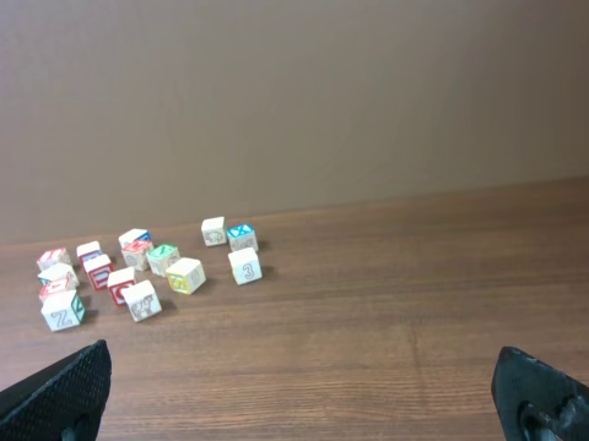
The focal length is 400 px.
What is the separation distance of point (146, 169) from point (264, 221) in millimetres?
203

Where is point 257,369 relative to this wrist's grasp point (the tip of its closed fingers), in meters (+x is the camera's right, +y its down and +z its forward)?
(-0.034, 0.096, 0.254)

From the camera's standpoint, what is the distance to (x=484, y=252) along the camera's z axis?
18.00 inches

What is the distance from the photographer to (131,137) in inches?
23.99

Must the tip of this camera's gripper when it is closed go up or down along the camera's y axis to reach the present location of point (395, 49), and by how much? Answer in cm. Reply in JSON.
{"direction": "up", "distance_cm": 26.8}

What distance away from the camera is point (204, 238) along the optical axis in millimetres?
602

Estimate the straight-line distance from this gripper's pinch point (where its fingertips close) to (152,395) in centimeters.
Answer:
29.6

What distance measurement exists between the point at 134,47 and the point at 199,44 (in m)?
0.091

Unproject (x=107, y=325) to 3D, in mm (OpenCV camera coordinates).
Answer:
(-206, 116, 440)

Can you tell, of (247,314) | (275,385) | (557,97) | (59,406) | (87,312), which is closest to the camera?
(59,406)

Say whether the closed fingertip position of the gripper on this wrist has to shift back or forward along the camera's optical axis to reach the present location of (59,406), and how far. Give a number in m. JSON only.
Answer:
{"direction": "back", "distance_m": 0.018}

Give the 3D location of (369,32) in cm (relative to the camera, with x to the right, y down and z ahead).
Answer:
(10.2, -25.3, 53.0)

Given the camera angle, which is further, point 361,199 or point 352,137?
point 361,199

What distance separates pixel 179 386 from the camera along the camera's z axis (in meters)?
0.343

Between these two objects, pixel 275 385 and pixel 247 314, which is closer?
pixel 275 385

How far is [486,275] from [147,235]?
444 mm

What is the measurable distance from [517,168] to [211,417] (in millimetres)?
552

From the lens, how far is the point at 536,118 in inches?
22.37

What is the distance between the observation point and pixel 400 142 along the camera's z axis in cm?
59.3

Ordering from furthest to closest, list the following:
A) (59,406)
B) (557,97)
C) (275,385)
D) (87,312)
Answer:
(557,97) → (87,312) → (275,385) → (59,406)

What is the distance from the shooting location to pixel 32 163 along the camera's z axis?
0.634 metres

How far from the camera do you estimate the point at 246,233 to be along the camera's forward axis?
0.529 metres

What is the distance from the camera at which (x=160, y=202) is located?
2.152 feet

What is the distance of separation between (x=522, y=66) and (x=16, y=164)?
0.773 meters

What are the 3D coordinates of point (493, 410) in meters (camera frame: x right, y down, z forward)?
(0.142, 0.136, 0.279)

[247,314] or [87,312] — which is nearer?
[247,314]

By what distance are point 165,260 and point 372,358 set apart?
0.292 metres
